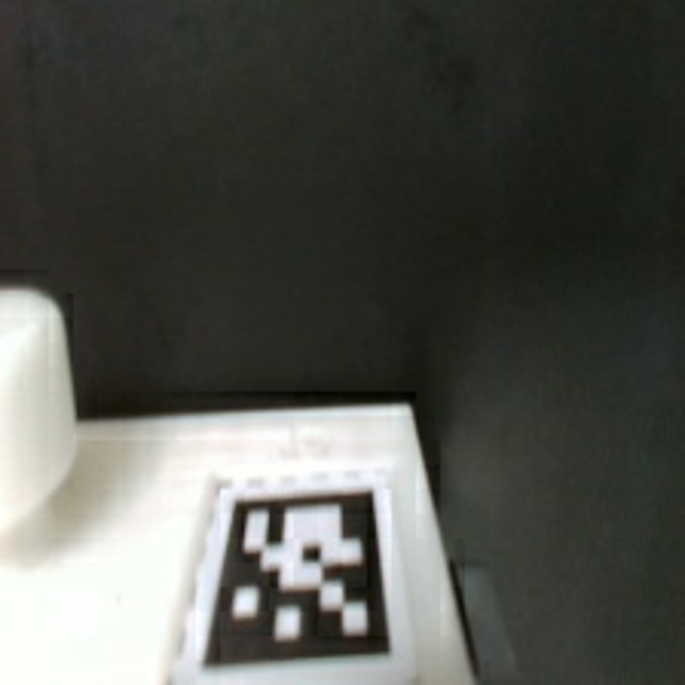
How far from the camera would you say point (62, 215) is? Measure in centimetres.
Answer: 7.9 centimetres, roughly.
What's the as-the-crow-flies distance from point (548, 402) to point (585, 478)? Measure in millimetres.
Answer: Approximately 13 millimetres.
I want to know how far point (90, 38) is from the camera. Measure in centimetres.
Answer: About 7.4 centimetres from the camera.
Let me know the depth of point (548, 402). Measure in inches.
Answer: The camera is 3.6 inches from point (548, 402).
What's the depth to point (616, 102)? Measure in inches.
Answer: Close to 3.2 inches.
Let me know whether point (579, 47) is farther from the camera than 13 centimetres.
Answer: no
